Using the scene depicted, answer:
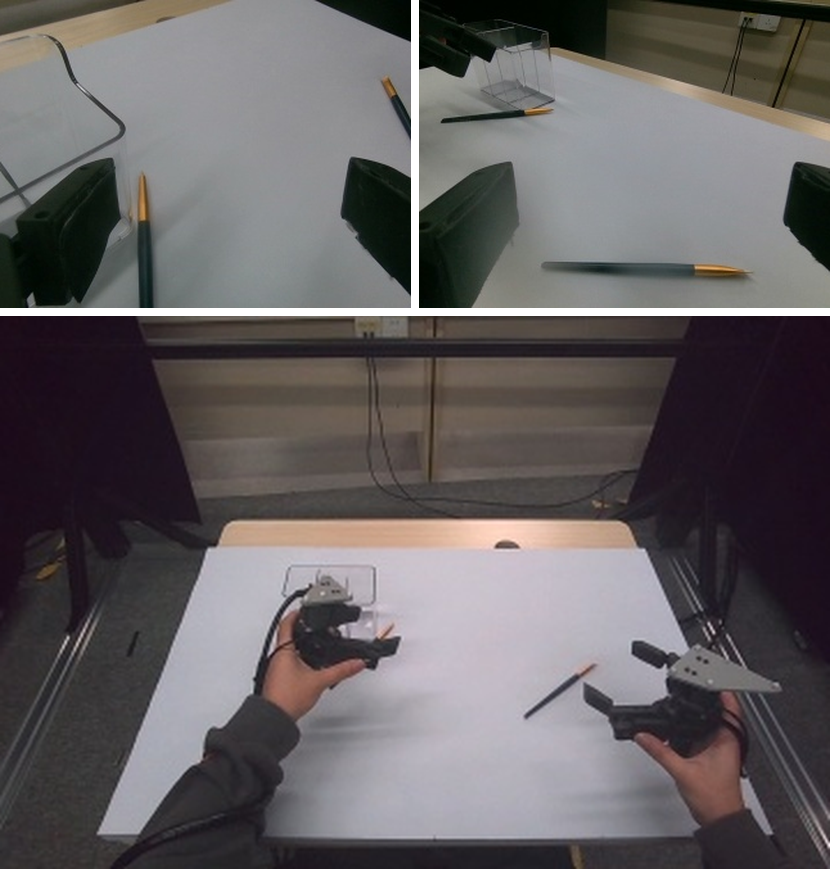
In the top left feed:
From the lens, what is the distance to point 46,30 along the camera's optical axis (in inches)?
13.57

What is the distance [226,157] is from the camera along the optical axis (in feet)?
0.73

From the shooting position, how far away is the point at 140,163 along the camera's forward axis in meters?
0.21

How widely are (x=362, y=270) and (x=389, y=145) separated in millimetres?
138

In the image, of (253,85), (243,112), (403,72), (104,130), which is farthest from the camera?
(403,72)

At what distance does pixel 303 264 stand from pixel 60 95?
169 mm

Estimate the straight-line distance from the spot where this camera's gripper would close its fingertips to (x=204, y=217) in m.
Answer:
0.08

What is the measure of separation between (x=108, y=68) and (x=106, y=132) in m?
0.18

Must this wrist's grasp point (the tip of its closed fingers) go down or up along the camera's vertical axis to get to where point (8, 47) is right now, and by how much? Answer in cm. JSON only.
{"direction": "up", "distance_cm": 5.2}

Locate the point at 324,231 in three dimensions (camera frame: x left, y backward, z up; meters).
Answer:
(-0.082, -0.192, -0.054)

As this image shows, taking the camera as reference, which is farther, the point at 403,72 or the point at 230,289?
the point at 403,72

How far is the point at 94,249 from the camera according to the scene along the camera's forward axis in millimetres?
75

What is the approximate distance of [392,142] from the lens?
266 mm

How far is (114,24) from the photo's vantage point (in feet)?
1.24

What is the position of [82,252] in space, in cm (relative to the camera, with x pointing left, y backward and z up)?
(3.1, -6.9, -2.5)

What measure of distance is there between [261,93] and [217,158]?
105 millimetres

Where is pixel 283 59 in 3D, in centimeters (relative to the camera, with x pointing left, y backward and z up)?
(-9.5, -33.9, 11.5)

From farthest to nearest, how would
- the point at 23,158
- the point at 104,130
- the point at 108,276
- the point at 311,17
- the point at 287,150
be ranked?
the point at 311,17
the point at 287,150
the point at 23,158
the point at 108,276
the point at 104,130

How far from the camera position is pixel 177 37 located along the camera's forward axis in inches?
13.30

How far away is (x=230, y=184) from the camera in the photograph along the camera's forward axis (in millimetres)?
207

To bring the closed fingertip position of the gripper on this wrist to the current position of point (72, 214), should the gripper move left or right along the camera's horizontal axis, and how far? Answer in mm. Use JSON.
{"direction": "left", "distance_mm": 40}

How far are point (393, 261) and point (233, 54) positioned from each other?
30.0 cm

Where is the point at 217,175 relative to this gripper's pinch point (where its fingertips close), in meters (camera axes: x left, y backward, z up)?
(0.000, -0.097, -0.008)

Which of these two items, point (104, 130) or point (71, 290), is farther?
point (104, 130)

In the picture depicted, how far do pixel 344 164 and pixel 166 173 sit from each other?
15.0cm

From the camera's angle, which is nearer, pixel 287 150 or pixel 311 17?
pixel 287 150

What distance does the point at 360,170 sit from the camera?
79 millimetres
